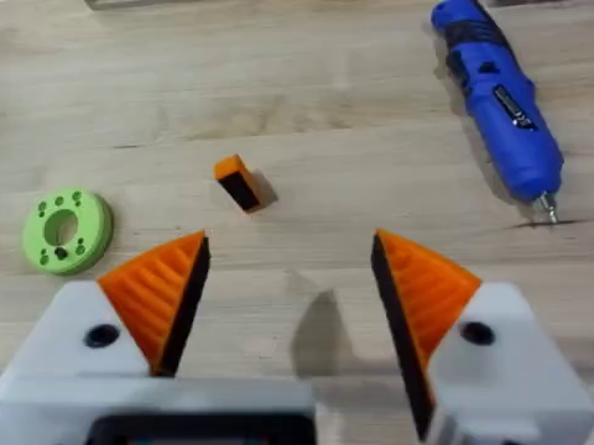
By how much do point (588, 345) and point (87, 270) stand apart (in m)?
0.436

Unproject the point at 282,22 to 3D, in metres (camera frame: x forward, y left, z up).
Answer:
(0.486, 0.016, 0.217)

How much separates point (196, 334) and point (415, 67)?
0.327m

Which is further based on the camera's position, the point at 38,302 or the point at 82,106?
the point at 82,106

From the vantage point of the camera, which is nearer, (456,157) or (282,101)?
(456,157)

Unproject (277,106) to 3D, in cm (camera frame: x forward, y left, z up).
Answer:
(45.6, 2.0, 11.7)

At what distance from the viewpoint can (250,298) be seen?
403 millimetres

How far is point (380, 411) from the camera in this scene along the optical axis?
0.360m

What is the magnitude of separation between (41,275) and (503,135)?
44.5 centimetres

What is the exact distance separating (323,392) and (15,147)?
1.393 ft

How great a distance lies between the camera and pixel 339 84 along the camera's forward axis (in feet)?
1.484

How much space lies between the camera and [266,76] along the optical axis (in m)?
0.470

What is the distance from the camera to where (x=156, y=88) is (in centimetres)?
48.8

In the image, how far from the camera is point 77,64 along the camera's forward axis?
0.518m

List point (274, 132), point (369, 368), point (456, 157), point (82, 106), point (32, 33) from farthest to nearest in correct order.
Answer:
point (32, 33) > point (82, 106) > point (274, 132) > point (456, 157) > point (369, 368)

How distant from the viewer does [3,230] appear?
1.529ft

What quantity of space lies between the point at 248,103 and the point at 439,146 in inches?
7.63

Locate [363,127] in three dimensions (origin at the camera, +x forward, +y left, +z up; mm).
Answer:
(434, -63, 91)

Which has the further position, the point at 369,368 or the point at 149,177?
the point at 149,177

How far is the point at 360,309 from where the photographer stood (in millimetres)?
386

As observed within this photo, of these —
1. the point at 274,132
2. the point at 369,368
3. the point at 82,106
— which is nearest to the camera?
the point at 369,368

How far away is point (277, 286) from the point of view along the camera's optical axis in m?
0.402

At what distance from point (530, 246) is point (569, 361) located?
0.091 metres
